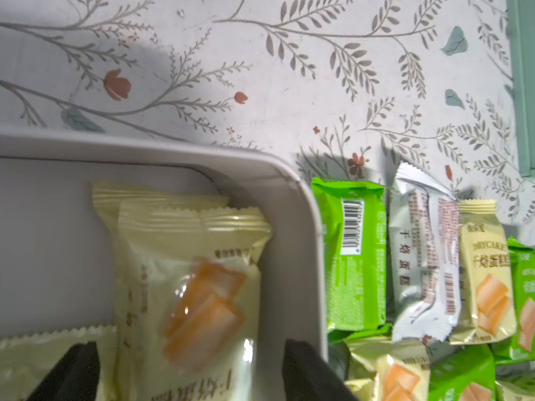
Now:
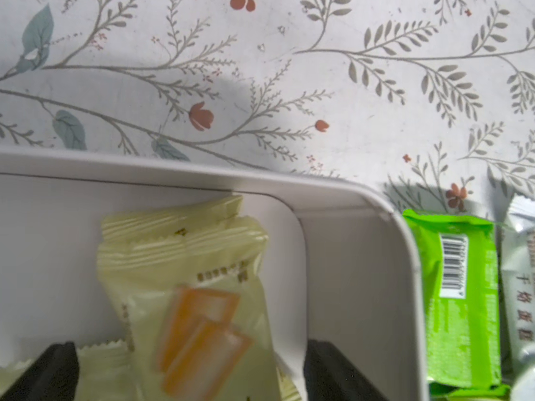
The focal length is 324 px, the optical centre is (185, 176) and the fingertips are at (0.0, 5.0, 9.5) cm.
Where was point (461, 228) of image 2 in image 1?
[359, 192]
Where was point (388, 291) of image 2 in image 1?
[296, 255]
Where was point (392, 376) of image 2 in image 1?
[303, 334]
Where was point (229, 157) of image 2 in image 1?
[148, 129]
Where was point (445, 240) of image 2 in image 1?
[346, 204]
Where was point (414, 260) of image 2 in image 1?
[317, 225]
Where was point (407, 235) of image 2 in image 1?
[312, 202]
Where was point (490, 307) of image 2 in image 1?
[380, 260]
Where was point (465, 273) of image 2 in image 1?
[361, 232]
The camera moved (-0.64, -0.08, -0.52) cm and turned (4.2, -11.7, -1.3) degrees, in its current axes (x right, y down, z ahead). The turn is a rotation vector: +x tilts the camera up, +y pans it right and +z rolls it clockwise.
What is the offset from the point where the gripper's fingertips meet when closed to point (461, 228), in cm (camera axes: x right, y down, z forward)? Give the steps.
Match in image 1: (359, 192)
Lens distortion: small
With the camera's turn undone = (359, 192) rotated by (-4.2, 11.7, 1.3) degrees = (457, 226)
Disparity in x = 457 − 461 = -4 px, too small to triangulate
Estimated depth ≈ 14.3 cm
Right of the camera ≈ 12.2 cm
Down from the camera ≈ 2.1 cm
Offset = (right, down, depth) − fingertips = (12.2, 2.1, 14.3) − (0.0, 5.0, 9.5) = (12.2, -2.9, 4.8) cm
Is that point where the fingertips would close? no
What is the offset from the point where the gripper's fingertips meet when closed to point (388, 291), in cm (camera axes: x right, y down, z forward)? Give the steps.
Match in image 1: (296, 255)
Lens distortion: small, but non-square pixels can throw off triangulation
Estimated depth ≈ 9.7 cm
Right of the camera ≈ 6.1 cm
Down from the camera ≈ 3.2 cm
Offset = (right, down, depth) − fingertips = (6.1, 3.2, 9.7) − (0.0, 5.0, 9.5) = (6.1, -1.8, 0.2) cm
Is that point where the fingertips would close? no
